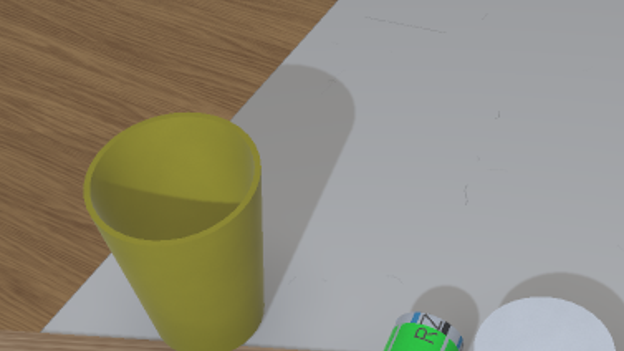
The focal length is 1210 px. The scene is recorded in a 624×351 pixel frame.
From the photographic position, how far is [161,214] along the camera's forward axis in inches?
23.63

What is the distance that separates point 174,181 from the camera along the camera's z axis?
1.942ft

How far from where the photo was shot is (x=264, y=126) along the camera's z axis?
70.8 centimetres

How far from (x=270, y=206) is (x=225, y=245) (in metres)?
0.137

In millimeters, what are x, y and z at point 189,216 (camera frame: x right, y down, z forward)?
(-62, 20, 607)

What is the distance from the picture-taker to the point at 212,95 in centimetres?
176.5

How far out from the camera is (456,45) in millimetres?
737

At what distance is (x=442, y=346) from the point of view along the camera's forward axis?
21.79 inches

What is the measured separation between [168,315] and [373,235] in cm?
13.0

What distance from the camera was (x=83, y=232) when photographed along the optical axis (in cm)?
160.8

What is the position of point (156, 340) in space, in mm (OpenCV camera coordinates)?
(-79, 84, 611)

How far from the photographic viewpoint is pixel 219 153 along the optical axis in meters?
0.576
